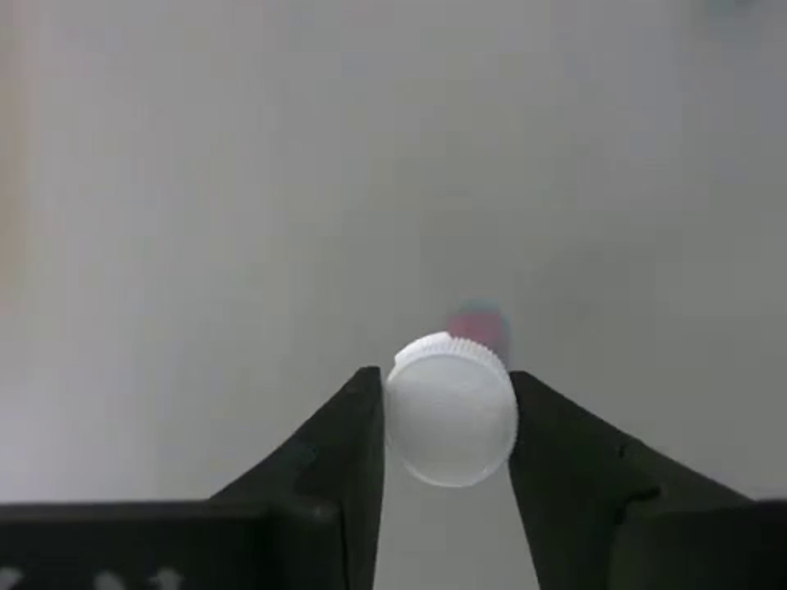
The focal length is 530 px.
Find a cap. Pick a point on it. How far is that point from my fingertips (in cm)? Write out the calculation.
Where the fingertips would meet: at (447, 393), depth ≈ 11.0 cm
Cap: at (450, 390), depth ≈ 9.4 cm
Ahead = object depth - fingertip depth = 9.4 - 11.0 = -1.6 cm
Right of the fingertips ≈ -0.1 cm
Down from the fingertips ≈ -0.3 cm
Total distance = √(ahead² + right² + down²) = √((-1.6)² + (-0.1)² + (-0.3)²) = 1.6 cm
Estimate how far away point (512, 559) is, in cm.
20.8
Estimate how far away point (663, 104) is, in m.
0.17
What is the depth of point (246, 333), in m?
0.20
